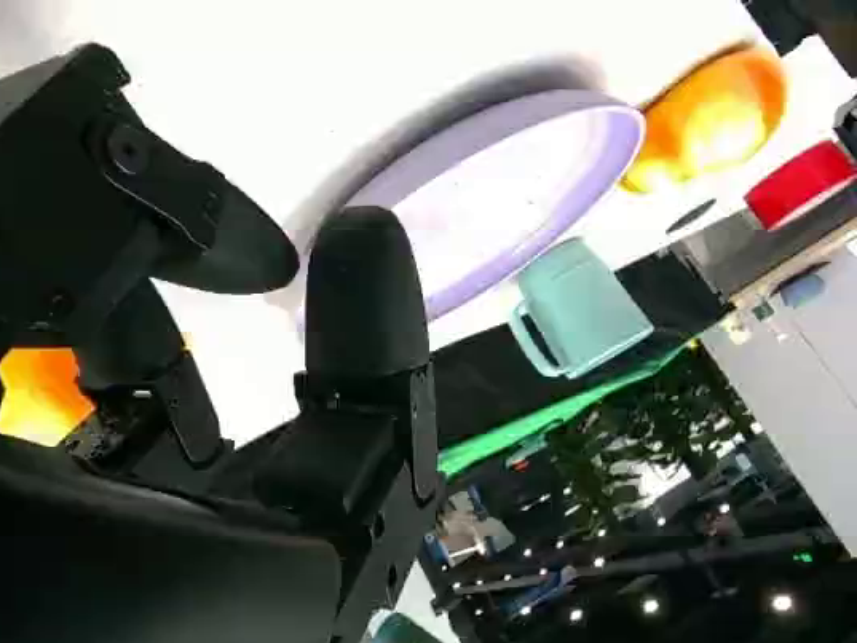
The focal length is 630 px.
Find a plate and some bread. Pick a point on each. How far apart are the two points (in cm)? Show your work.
Plate: pixel (506, 182), depth ~ 32.5 cm
Bread: pixel (706, 117), depth ~ 31.7 cm
Difference in the image plane ~ 10.6 cm
Depth difference = 32.5 - 31.7 = 0.8 cm
Distance = sqrt(difference in the image plane**2 + depth difference**2) = sqrt(10.6**2 + 0.8**2) = 10.6 cm
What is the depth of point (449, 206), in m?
0.32
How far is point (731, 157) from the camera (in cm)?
33.3
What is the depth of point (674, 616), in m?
4.32
